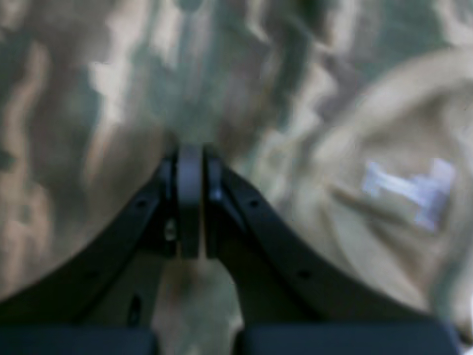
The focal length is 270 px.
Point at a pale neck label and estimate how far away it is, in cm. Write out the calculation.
Position in the image: (407, 189)
Endpoints: (366, 171), (448, 199)
Size in pixels = sqrt((448 - 366)^2 + (199 - 171)^2) = 87 px
Physical size ≈ 5.3 cm
Distance from the camera = focal length * physical size / size in pixels = 270 * 5.3 / 87 = 16.4 cm
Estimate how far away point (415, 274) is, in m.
0.16
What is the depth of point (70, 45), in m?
0.15
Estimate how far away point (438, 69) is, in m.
0.15
